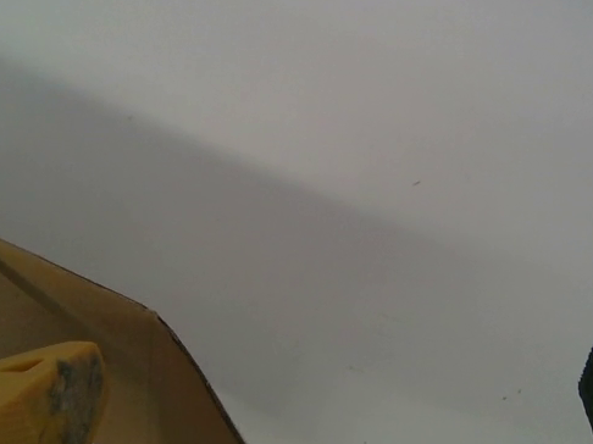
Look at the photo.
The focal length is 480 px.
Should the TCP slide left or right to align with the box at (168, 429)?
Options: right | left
left
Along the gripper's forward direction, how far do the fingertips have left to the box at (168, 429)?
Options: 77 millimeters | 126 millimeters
77 millimeters
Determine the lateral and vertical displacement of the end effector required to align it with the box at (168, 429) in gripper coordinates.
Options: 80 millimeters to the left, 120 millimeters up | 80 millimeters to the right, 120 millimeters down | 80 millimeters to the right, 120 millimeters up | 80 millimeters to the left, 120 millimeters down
80 millimeters to the left, 120 millimeters down
